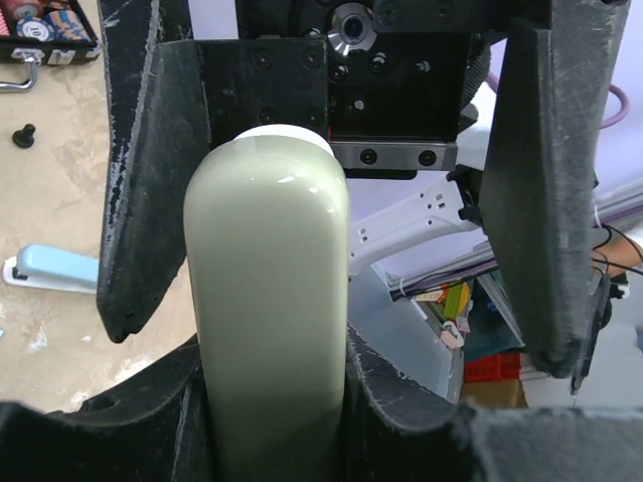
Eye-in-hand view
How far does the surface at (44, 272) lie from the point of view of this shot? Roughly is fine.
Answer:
About 16 inches from the camera.
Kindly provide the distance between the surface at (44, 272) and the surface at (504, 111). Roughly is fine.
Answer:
Just about 17 inches.
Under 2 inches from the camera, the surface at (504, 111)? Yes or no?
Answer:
No.
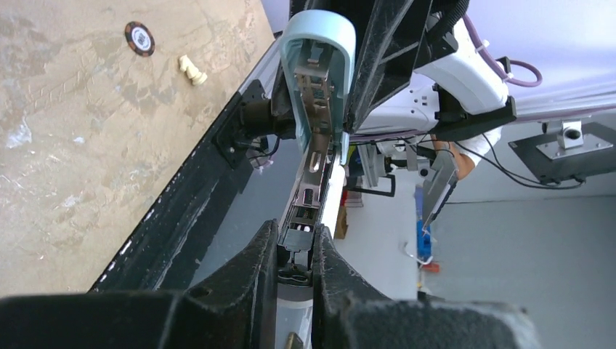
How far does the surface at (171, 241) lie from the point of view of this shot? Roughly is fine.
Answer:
About 16 inches from the camera.
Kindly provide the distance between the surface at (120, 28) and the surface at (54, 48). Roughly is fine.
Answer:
Just about 3 inches.
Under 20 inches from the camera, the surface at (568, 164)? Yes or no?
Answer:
No.
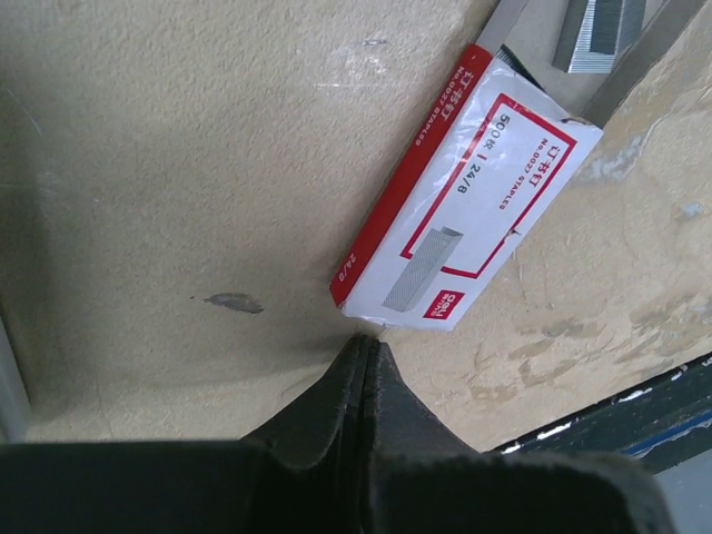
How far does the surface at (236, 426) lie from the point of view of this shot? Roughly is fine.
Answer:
About 6 inches from the camera.
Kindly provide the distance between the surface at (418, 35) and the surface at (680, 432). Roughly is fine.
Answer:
Just about 11 inches.
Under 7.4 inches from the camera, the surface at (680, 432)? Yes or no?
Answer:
No.
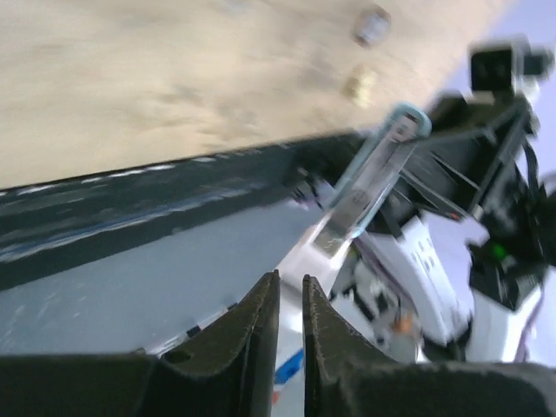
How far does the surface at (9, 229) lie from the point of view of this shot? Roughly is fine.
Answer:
About 11 inches from the camera.
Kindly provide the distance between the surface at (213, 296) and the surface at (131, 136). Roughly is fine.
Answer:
Just about 21 inches.
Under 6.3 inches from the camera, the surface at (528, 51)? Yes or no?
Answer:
No.
